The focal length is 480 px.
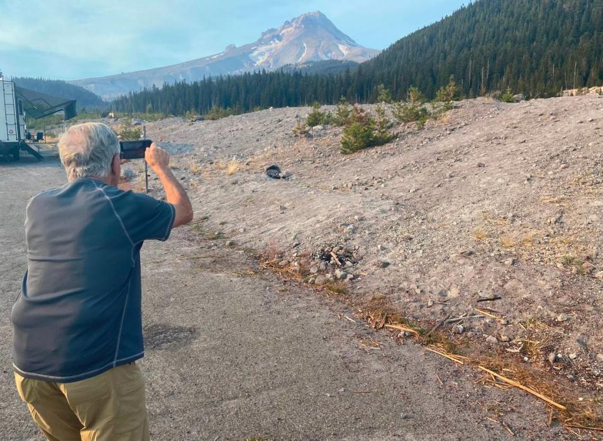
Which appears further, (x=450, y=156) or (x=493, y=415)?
(x=450, y=156)

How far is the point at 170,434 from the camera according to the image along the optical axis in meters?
3.01

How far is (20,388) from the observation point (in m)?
2.04

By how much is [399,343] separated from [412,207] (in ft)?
11.9

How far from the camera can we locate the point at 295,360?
397 centimetres

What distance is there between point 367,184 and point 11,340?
6.97m

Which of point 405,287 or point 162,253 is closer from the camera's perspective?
point 405,287

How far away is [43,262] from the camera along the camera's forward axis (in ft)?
6.57

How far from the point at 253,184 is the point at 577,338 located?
26.8ft

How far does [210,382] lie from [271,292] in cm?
203

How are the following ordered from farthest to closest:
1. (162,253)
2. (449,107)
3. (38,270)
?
(449,107)
(162,253)
(38,270)

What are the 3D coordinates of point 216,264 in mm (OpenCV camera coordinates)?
(-1210, 628, 6773)

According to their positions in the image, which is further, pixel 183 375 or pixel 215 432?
pixel 183 375

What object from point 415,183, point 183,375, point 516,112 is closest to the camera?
point 183,375

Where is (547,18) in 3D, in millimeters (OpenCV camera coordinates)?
(40280, -32984, 77625)

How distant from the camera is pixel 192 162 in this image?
1595 cm

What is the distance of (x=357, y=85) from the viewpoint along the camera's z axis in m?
66.1

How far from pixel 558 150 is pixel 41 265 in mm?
8544

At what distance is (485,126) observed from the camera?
479 inches

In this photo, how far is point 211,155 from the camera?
18.2m

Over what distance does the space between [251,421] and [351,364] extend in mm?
1074

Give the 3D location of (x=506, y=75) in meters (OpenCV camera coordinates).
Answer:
(23.42, -16.60, 54.28)

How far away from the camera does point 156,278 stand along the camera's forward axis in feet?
20.2
